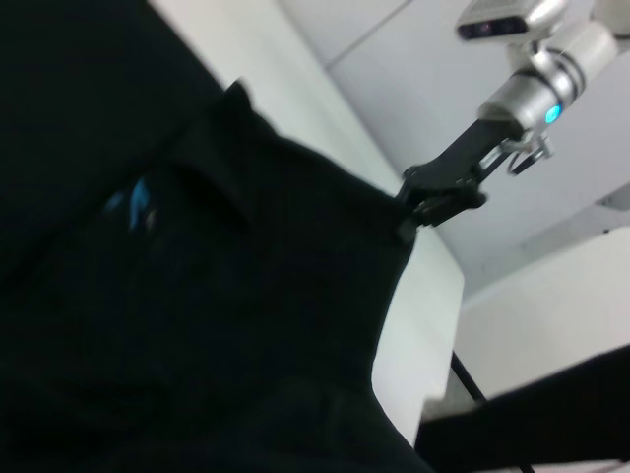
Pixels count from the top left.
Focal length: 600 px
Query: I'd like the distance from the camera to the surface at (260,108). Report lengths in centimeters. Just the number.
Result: 59.0
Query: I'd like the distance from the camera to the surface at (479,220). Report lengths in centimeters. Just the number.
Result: 92.4
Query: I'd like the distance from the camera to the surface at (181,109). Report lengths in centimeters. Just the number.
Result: 44.9
